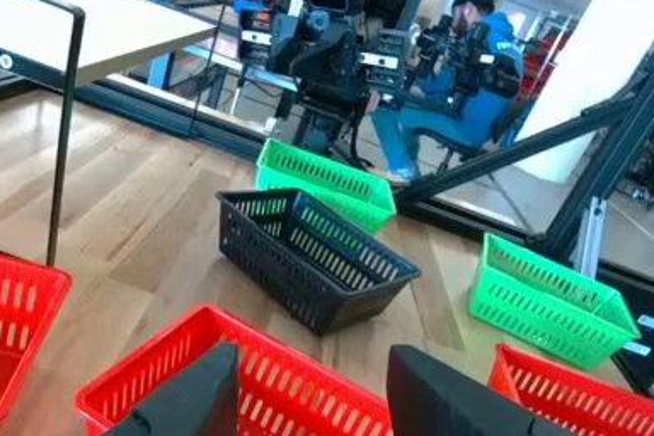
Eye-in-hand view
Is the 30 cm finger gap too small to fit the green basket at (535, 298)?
no
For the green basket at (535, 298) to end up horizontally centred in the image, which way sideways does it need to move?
left
